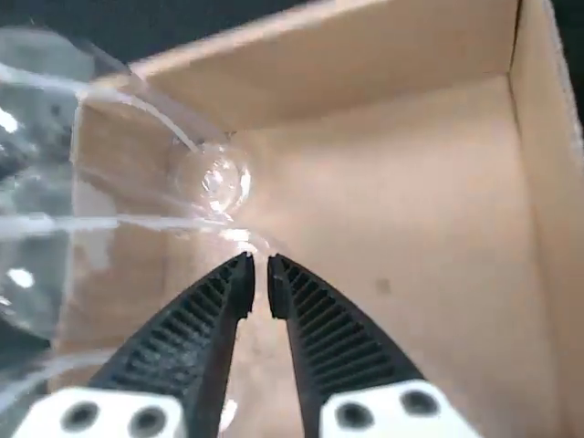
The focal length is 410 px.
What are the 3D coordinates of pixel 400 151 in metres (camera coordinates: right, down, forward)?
(0.041, -0.022, 0.148)

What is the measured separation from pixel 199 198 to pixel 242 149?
29 millimetres

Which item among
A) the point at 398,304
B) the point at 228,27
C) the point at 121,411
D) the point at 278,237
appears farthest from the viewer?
the point at 228,27

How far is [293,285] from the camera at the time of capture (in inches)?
4.66

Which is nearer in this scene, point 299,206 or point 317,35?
point 317,35

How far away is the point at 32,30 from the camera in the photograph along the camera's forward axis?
0.27 metres

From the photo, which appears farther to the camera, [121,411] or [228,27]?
[228,27]

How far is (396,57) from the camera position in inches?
5.03

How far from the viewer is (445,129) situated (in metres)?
0.14

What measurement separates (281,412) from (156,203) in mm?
104

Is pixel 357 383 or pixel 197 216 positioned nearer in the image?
pixel 357 383

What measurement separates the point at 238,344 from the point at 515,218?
10.8 centimetres

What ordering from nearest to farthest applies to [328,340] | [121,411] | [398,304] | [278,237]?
[121,411], [328,340], [398,304], [278,237]

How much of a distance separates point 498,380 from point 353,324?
0.187ft

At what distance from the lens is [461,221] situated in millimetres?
136

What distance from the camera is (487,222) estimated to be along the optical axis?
0.435 feet

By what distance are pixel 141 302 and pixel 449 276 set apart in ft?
0.41

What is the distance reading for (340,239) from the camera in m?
0.15

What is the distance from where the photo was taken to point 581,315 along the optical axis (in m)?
0.10

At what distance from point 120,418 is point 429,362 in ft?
0.32

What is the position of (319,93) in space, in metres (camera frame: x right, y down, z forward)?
(0.012, -0.044, 0.149)

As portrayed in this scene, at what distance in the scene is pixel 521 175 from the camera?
0.13 meters

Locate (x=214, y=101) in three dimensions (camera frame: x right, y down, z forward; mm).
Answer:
(-27, -42, 156)
